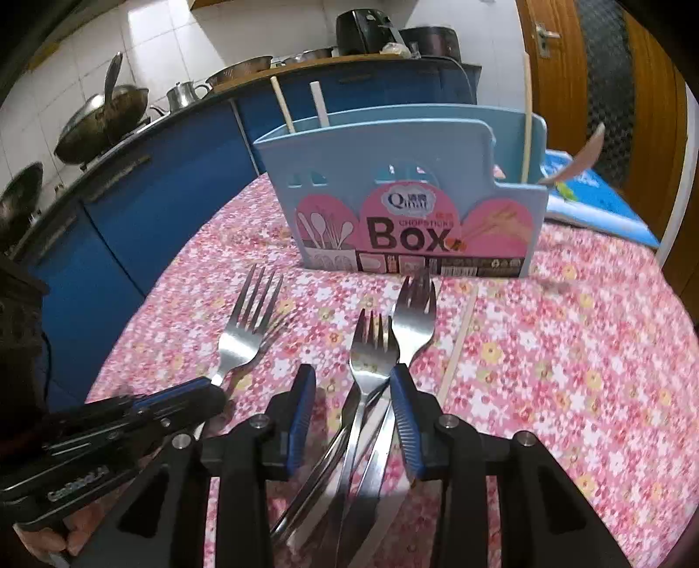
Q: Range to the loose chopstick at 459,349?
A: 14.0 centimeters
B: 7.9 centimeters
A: A
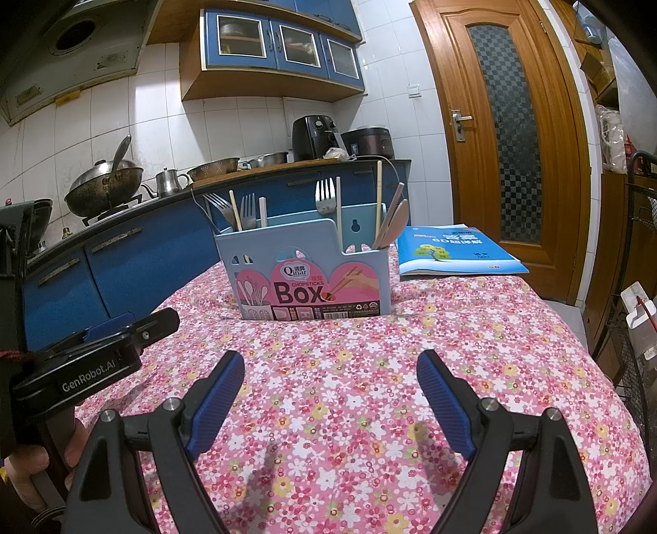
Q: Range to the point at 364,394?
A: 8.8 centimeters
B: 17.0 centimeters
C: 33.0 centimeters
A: B
